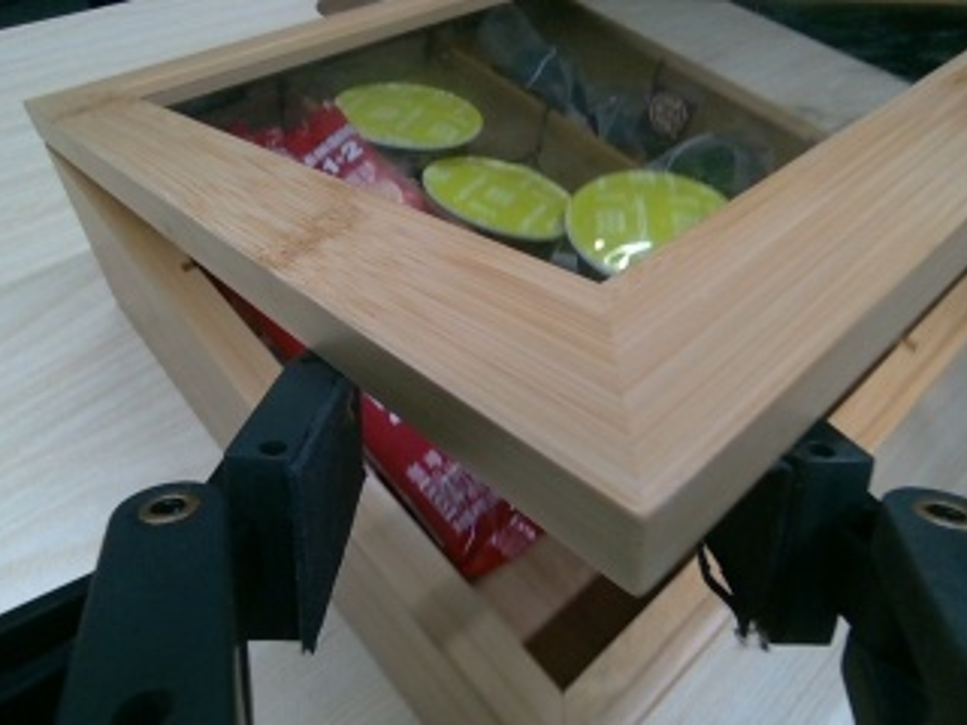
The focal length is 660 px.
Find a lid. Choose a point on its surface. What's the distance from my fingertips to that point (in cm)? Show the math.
Where the fingertips would meet: at (518, 406), depth ≈ 11.4 cm
Lid: at (412, 116), depth ≈ 22.6 cm
Forward = object depth − fingertip depth = 22.6 − 11.4 = 11.2 cm
Right of the fingertips ≈ -2.7 cm
Down from the fingertips ≈ -9.3 cm
Distance = √(forward² + right² + down²) = √(11.2² + (-2.7)² + (-9.3)²) = 14.8 cm
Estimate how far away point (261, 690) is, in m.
0.179
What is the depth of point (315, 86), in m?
0.238
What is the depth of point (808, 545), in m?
0.071
